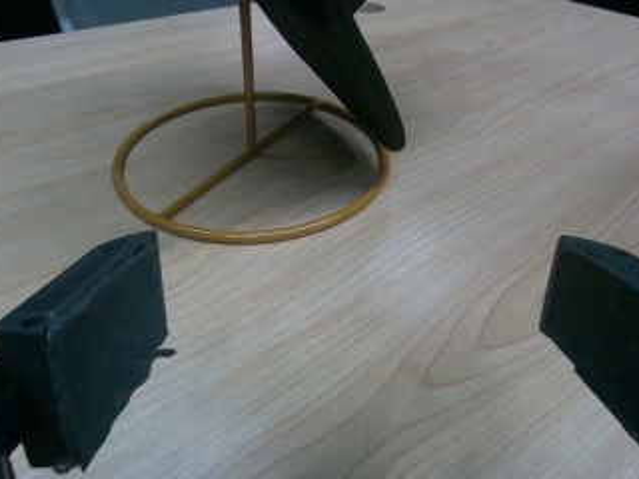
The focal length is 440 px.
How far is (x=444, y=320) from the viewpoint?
171 millimetres

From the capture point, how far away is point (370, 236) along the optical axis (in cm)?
20.7

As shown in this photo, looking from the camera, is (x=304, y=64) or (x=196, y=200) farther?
(x=304, y=64)

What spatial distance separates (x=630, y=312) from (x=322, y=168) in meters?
0.192

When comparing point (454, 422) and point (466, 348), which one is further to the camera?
point (466, 348)

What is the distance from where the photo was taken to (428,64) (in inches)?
14.89

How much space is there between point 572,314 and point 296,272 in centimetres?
11.9

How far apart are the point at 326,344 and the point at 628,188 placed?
0.200 m

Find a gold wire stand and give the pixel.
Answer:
[252,164]

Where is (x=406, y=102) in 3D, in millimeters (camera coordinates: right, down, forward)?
(64, -101, 320)

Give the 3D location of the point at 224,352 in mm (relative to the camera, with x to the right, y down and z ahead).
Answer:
(-35, 41, 158)

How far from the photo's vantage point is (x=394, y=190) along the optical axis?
0.236m

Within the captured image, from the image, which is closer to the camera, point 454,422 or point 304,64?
point 454,422

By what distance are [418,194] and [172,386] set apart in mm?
153

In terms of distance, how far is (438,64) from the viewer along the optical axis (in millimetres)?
379

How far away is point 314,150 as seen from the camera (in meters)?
0.265

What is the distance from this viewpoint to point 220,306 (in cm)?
17.4

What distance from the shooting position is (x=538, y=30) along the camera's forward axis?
18.17 inches
